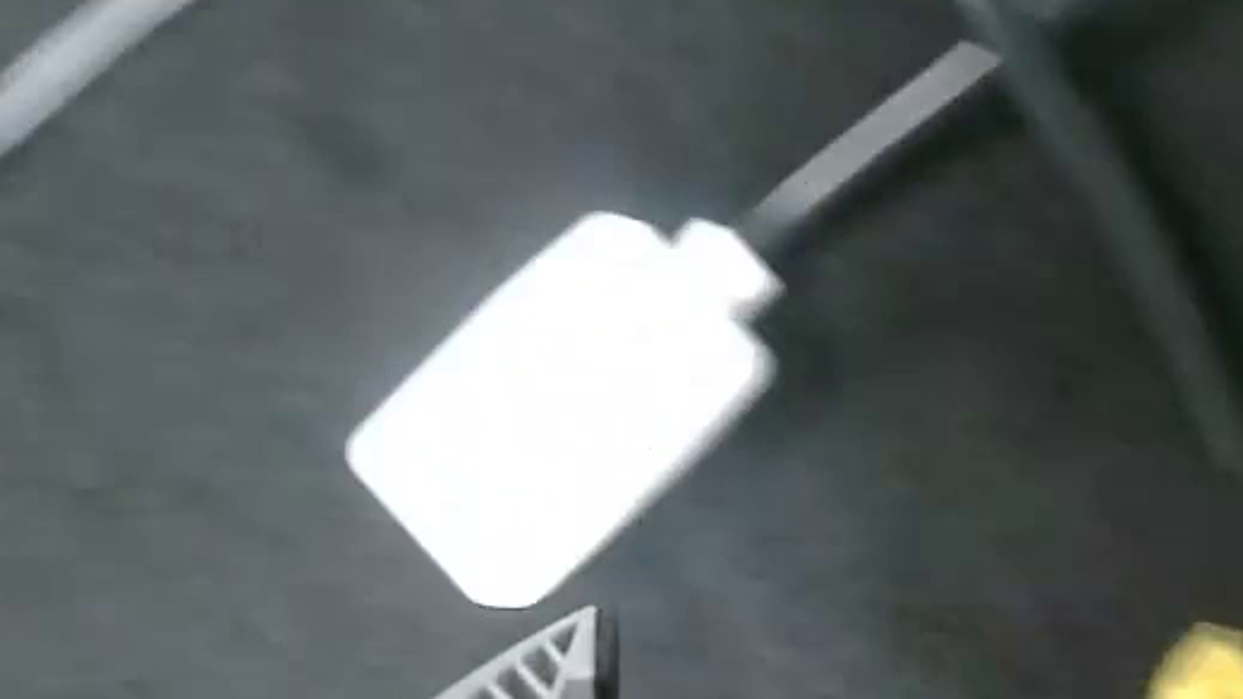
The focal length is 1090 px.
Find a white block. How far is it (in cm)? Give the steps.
Location: (559, 405)
Endpoints: (417, 544), (739, 240)
Size in pixels = sqrt((739 - 417)^2 + (544 - 240)^2) = 443 px
Physical size: about 5.8 cm
Depth = focal length * physical size / size in pixels = 1090 * 5.8 / 443 = 14.3 cm
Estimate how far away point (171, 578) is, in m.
0.170
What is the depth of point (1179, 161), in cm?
14.1
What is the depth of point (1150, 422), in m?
0.146
